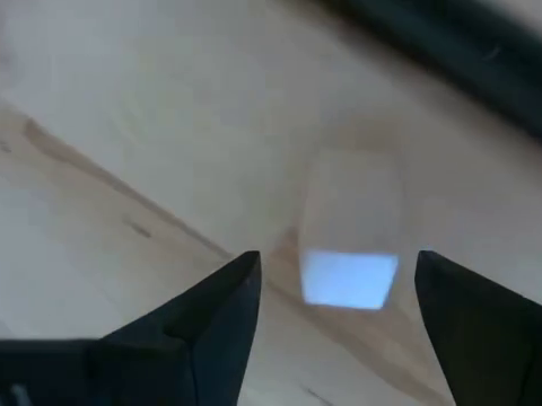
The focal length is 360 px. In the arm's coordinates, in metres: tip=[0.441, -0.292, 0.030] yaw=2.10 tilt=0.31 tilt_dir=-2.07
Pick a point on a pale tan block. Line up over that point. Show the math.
Pale tan block: at (351, 239)
Spot straight below the gripper: (344, 256)
Error right in the picture ≈ 0.002 m
Error up in the picture ≈ 0.003 m
Picture right, in the arm's axes = (cos(yaw), sin(yaw)) = (cos(2.10), sin(2.10)) = (-0.505, 0.863)
Picture up, in the arm's axes = (-sin(yaw), cos(yaw)) = (-0.863, -0.505)
Move = error right · picture right + error up · picture up = 0.002 · (-0.505, 0.863) + 0.003 · (-0.863, -0.505) = (-0.004, 0.000) m
New position = tip + move = (0.441, -0.292) + (-0.004, 0.000) = (0.437, -0.292) m
Distance to move = √((-0.004)² + 0.000²) = 0.004 m
Lined up before the move (within 0.02 m)? 0.004 < 0.02, so yes
